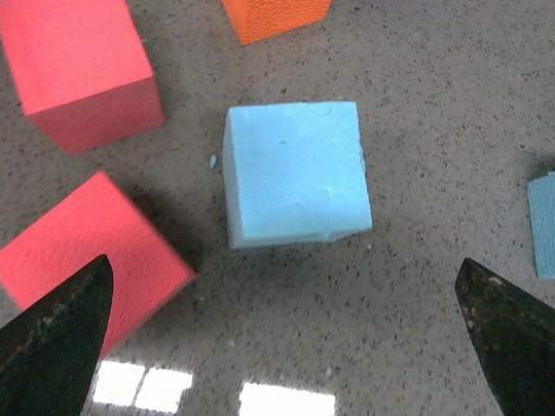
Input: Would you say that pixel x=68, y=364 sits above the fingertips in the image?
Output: No.
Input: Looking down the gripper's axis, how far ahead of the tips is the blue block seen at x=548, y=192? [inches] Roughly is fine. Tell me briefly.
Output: Still 5 inches.
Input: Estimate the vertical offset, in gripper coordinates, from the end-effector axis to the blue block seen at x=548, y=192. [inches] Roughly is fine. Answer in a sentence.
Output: It's 2 inches down in the gripper's frame.
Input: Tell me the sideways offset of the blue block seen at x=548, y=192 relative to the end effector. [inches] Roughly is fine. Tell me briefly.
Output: About 7 inches right.
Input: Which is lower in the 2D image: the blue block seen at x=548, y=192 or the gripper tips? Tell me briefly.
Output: In the 2D image, the gripper tips appear lower than the blue block seen at x=548, y=192.
